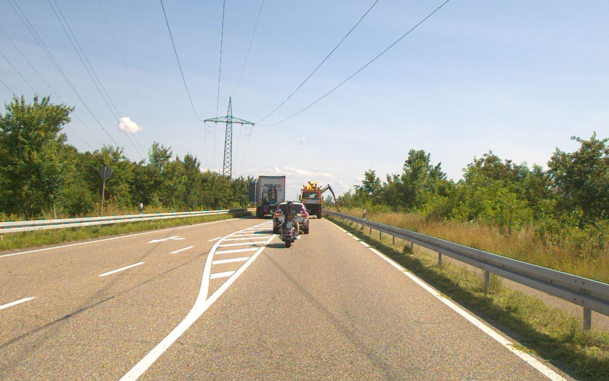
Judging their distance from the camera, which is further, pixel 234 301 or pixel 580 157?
pixel 580 157

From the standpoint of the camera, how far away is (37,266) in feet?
48.0

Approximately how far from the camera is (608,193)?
1265 inches

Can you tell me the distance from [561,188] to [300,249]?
21.7 m

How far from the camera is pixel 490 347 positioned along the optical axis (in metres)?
6.98

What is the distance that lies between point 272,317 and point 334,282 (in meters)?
3.99

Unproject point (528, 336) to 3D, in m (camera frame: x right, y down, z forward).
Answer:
(2.68, 1.67, 7.45)

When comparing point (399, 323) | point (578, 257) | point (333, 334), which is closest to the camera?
point (333, 334)

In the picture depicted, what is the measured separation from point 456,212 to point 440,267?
17.7 metres

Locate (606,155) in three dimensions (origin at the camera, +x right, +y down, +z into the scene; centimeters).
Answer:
(1715, -188, 3529)

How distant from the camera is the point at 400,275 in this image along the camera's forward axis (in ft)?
45.4

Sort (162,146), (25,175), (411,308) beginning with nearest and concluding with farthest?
(411,308), (25,175), (162,146)

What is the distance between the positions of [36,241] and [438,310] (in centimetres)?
1526

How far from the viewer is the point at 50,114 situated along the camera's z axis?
3137cm

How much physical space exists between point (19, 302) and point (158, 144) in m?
47.7

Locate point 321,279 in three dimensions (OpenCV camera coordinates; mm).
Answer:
(359, 1739, 12976)

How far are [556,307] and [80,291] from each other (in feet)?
25.7

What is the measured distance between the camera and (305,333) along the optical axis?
7.50 meters

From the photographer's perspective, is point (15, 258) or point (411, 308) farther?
point (15, 258)

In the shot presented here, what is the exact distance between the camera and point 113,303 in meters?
9.64

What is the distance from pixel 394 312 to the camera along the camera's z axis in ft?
29.8

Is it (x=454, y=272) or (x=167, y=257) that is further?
(x=167, y=257)

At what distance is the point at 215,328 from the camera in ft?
25.5
